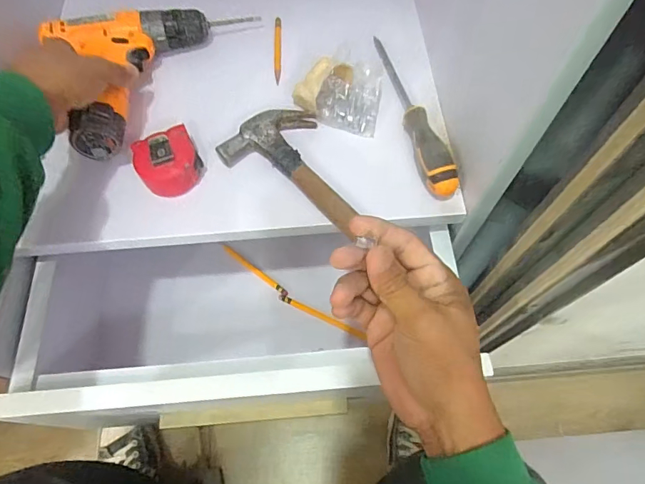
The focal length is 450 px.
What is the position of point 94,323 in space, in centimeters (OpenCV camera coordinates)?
(-28.8, 10.2, 56.4)

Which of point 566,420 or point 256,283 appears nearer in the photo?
point 256,283

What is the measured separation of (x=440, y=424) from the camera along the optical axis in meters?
0.301

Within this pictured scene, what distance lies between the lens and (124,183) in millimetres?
479

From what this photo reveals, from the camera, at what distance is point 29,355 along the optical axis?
442mm

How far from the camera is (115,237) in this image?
458mm

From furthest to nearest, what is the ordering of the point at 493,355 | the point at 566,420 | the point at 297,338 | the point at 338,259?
the point at 566,420 > the point at 493,355 > the point at 297,338 > the point at 338,259

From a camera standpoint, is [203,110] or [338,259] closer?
[338,259]

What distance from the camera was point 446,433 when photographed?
0.981 feet

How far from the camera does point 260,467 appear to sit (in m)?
0.833

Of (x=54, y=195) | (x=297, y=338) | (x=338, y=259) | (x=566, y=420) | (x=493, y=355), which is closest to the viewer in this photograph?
(x=338, y=259)

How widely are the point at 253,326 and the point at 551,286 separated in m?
0.371

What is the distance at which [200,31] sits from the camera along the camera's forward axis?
53.5 centimetres

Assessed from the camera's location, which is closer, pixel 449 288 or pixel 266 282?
pixel 449 288

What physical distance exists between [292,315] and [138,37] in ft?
1.240

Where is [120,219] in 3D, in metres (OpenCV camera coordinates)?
(-0.210, -0.023, 0.466)

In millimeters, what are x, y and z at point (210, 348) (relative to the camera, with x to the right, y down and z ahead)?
(-148, 140, 589)

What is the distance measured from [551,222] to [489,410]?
145 mm

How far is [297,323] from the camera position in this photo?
57.6 cm

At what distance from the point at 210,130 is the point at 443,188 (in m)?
0.264

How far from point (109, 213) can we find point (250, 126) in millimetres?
172

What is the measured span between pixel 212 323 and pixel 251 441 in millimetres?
368

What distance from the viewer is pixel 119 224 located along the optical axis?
46.4 cm
